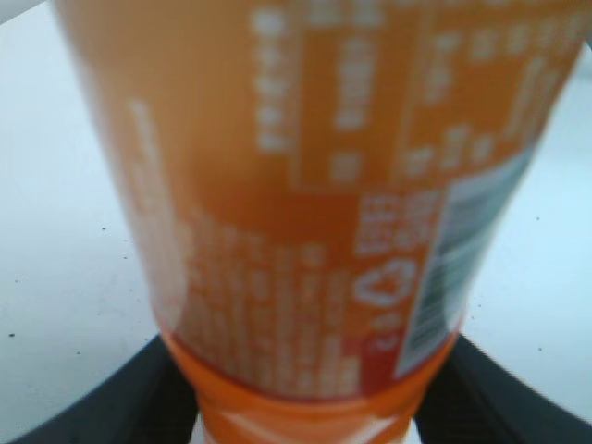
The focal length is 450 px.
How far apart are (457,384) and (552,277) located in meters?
0.153

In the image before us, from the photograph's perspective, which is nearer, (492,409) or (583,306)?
(492,409)

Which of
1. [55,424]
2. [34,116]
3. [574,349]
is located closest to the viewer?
[55,424]

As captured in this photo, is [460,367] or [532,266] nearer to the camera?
[460,367]

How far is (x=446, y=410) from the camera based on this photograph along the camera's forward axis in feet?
0.305

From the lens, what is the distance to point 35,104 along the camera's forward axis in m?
0.308

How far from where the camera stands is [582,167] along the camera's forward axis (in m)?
0.268

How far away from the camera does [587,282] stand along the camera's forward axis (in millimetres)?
210

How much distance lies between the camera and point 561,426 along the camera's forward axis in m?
0.070

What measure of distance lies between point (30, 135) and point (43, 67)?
0.090 metres

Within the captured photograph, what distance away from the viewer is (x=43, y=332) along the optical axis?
19.0cm

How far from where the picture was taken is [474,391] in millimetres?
81

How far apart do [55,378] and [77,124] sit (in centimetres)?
17.2

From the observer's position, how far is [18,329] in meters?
0.190

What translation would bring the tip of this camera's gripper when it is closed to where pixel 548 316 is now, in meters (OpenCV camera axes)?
(0.105, 0.012, 0.077)

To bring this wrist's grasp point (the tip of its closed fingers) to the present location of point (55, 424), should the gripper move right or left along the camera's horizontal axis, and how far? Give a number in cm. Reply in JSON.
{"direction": "left", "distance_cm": 4.0}

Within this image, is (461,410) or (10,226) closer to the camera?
(461,410)

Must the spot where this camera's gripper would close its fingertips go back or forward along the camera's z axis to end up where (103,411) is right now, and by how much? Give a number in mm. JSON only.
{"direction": "back", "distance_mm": 46}

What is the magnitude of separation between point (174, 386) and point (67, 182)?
19.8 cm

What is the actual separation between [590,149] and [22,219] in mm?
324

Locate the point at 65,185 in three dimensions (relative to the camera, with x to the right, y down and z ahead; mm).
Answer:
(-127, -12, 252)

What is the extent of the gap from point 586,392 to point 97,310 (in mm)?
199

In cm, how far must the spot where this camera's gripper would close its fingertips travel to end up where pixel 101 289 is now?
12.4

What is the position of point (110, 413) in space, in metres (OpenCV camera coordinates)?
(-0.030, 0.033, 0.074)

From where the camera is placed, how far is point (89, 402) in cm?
7.7

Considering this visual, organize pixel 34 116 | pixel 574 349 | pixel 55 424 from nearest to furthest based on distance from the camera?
pixel 55 424 → pixel 574 349 → pixel 34 116

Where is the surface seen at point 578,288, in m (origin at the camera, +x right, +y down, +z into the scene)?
(0.128, 0.037, 0.208)
